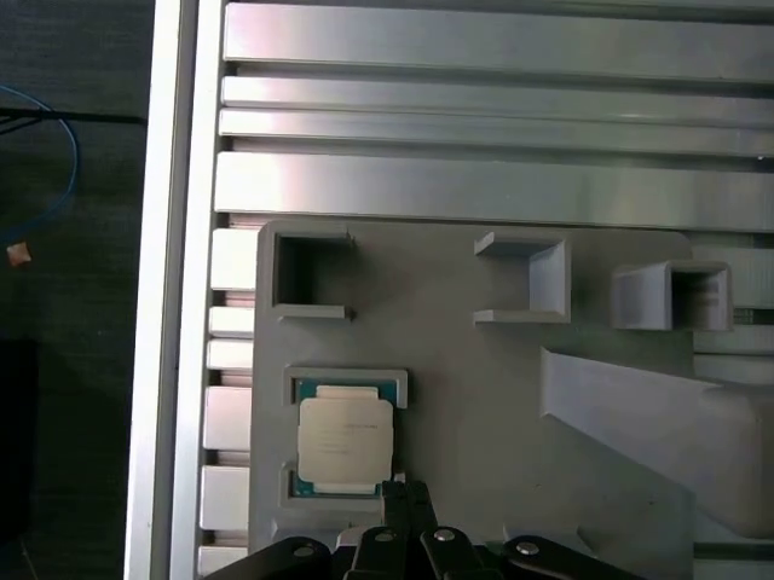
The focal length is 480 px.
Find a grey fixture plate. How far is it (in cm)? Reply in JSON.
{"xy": [485, 398], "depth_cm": 23.4}
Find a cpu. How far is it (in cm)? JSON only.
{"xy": [345, 444], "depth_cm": 21.7}
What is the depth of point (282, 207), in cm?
24.3
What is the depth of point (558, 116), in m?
0.25
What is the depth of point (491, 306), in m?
0.24
